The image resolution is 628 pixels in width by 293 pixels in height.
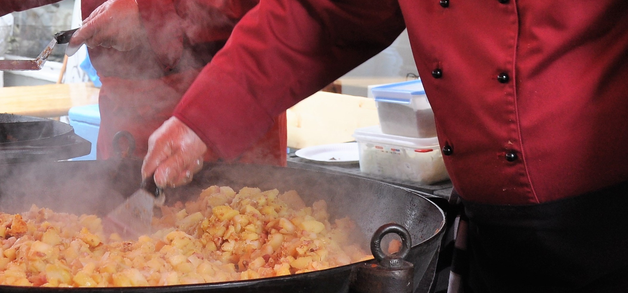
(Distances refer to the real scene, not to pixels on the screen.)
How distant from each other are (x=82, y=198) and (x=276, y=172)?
14.1 inches

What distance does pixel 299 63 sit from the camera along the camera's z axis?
4.57ft

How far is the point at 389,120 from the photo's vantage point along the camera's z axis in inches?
96.4

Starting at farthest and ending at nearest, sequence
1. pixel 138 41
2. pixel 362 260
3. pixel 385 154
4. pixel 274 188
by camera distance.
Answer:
pixel 385 154 > pixel 138 41 > pixel 274 188 > pixel 362 260

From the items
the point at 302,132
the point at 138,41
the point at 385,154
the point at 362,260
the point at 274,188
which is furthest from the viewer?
the point at 302,132

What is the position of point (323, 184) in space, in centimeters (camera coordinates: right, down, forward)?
(2, 7, 136)

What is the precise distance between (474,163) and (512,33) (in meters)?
0.21

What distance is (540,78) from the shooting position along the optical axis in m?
1.10

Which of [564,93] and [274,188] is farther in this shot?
[274,188]

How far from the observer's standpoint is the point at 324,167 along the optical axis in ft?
8.94

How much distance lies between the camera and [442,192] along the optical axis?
88.9 inches

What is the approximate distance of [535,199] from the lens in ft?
3.79

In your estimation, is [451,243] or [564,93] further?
[451,243]

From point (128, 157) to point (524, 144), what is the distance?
2.27 ft

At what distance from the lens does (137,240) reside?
1205 mm

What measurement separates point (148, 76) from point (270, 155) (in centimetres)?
35

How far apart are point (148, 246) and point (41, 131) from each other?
2.42ft

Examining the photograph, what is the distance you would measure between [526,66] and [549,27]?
6 cm

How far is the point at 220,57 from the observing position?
135cm

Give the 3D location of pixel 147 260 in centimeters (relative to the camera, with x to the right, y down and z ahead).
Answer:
(-21, 14, 96)

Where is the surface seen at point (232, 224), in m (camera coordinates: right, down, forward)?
(-0.12, 0.12, 1.15)

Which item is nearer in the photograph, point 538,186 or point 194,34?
point 538,186

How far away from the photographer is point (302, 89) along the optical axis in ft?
4.64
